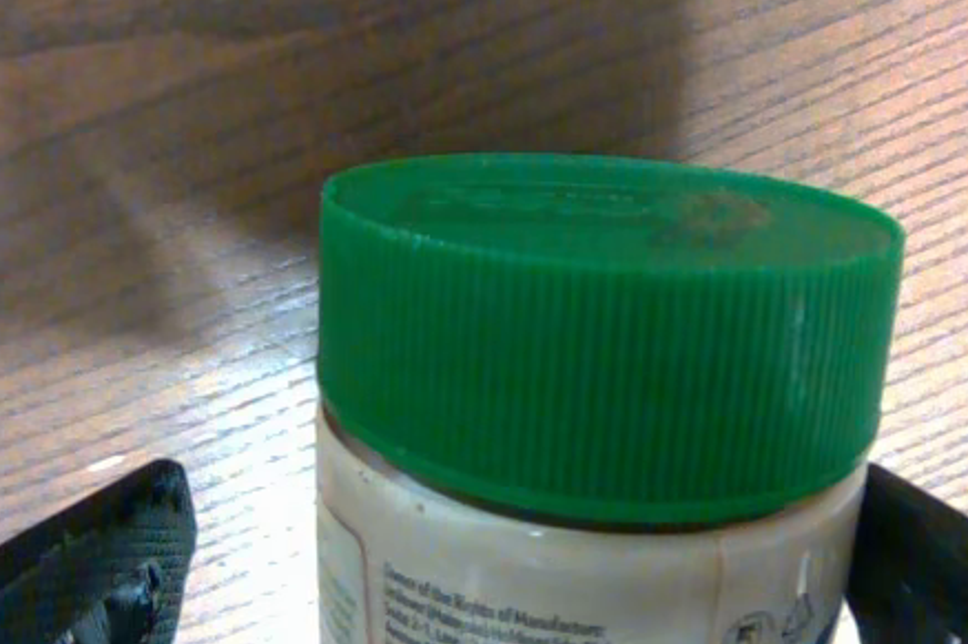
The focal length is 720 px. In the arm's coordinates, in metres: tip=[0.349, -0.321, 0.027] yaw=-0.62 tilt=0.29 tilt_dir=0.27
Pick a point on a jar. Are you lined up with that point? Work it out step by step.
Jar: pixel (610, 337)
Where the gripper would land: (465, 396)
Error right in the image ≈ 0.003 m
Error up in the image ≈ 0.035 m
Image right, in the arm's axes = (cos(yaw), sin(yaw)) = (cos(-0.62), sin(-0.62)) = (0.814, -0.581)
Image up, in the arm's axes = (-sin(yaw), cos(yaw)) = (0.581, 0.814)
Move = error right * image right + error up * image up = 0.003 * (0.814, -0.581) + 0.035 * (0.581, 0.814) = (0.023, 0.027) m
New position = tip + move = (0.349, -0.321) + (0.023, 0.027) = (0.372, -0.294) m
Distance to move = sqrt(0.023^2 + 0.027^2) = 0.035 m
Lined up (within 0.02 m)? 0.035 >= 0.02, so no
